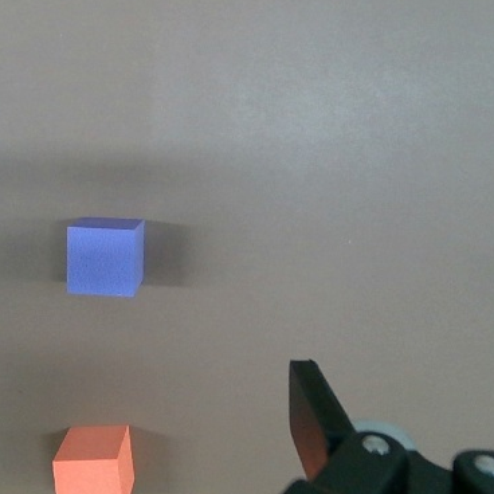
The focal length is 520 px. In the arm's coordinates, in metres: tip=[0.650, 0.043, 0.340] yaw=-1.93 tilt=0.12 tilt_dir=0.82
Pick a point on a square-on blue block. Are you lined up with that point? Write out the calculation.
Square-on blue block: at (104, 244)
Where the gripper would land: (195, 219)
Offset right in the picture ≈ -0.076 m
Offset up in the picture ≈ -0.013 m
Picture right, in the arm's axes = (cos(yaw), sin(yaw)) = (cos(-1.93), sin(-1.93)) = (-0.352, -0.936)
Picture up, in the arm's axes = (-sin(yaw), cos(yaw)) = (0.936, -0.352)
Move = offset right × picture right + offset up × picture up = -0.076 × (-0.352, -0.936) + (-0.013) × (0.936, -0.352) = (0.015, 0.076) m
New position = tip + move = (0.650, 0.043) + (0.015, 0.076) = (0.665, 0.119) m
Length of the move = √(0.015² + 0.076²) = 0.077 m
Lined up (within 0.02 m)? 0.077 ≥ 0.02, so no
